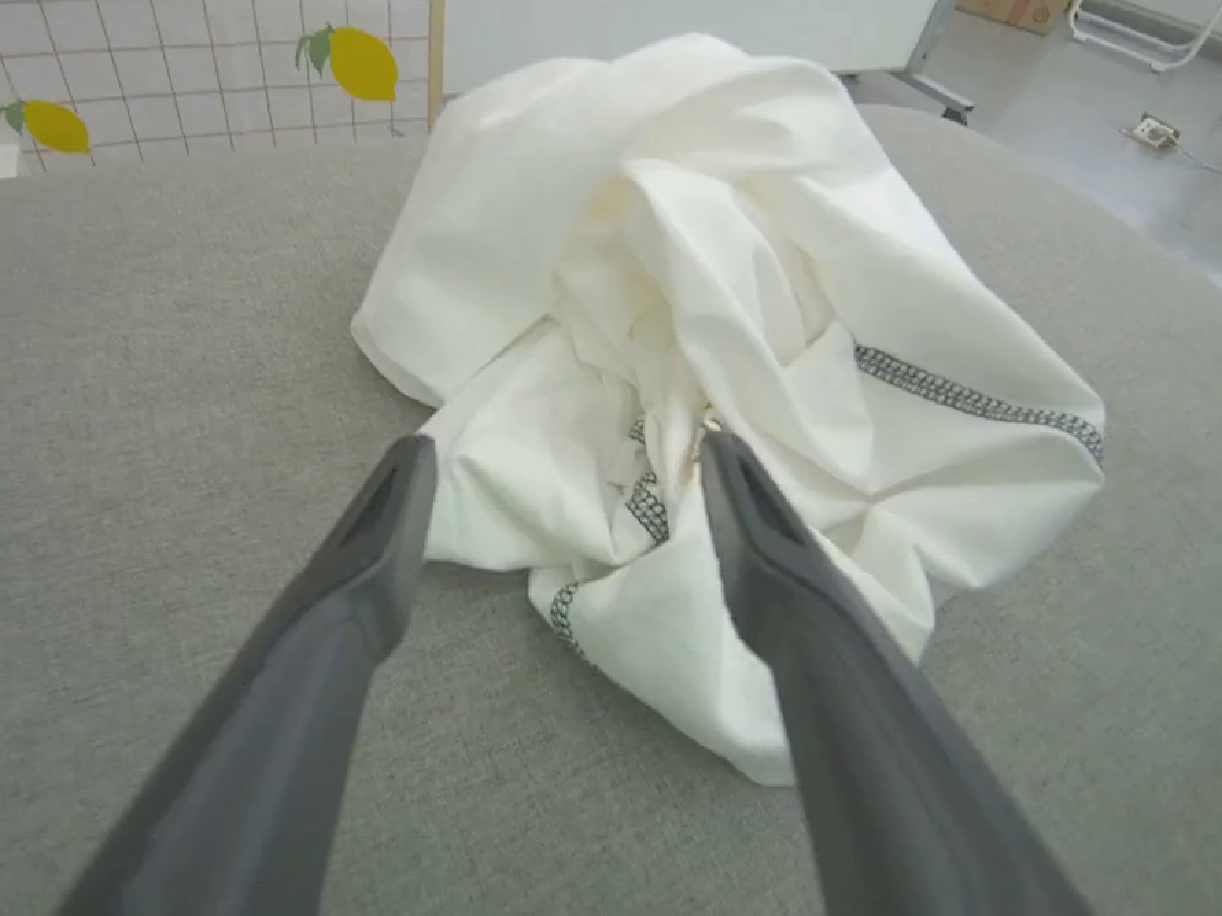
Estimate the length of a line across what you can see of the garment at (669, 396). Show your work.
True size ≈ 15.4 cm
Endpoints: (484, 569), (903, 178)
Apparent size = √((903 - 484)² + (569 - 178)²) = 573 px
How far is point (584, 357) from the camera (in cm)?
18.6
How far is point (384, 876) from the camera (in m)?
0.139
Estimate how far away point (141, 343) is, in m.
0.224
